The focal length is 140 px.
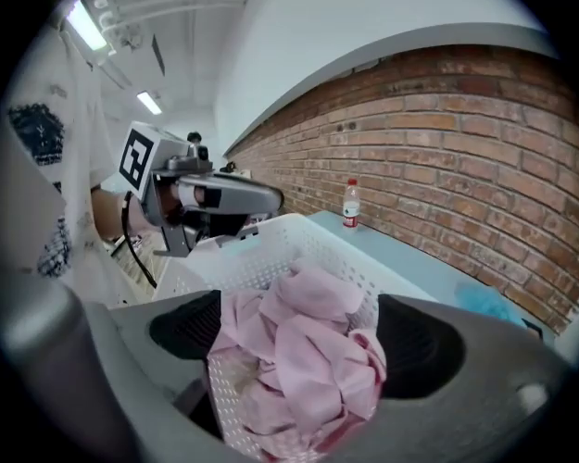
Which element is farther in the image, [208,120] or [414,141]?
[208,120]

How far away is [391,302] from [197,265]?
0.28m

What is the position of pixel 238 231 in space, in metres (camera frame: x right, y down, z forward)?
(-0.071, 0.001, 0.189)

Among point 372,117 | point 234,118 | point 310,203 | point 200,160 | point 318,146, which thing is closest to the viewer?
point 200,160

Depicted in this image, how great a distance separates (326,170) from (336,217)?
0.26 meters

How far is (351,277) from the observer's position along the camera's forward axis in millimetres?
178

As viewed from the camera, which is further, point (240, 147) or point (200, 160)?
point (240, 147)

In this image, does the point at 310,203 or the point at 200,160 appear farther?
the point at 310,203

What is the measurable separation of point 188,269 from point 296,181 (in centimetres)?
92.8

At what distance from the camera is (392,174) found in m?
0.42

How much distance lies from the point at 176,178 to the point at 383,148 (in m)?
0.60

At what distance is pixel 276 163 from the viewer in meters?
1.18

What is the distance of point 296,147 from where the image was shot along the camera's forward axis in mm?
850

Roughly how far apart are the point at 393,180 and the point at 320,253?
0.44 metres

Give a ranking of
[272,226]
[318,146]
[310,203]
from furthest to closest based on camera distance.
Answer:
[310,203]
[318,146]
[272,226]

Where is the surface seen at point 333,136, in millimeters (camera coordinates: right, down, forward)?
(210, -454, 573)

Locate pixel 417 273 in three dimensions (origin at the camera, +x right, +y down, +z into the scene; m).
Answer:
(0.395, 0.135, 0.335)

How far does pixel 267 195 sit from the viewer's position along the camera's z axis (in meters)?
0.14

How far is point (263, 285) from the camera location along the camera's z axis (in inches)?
12.11

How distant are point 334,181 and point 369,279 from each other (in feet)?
2.08

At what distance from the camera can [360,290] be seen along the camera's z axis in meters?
0.17

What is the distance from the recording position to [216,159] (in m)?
3.14

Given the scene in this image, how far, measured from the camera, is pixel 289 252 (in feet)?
1.02
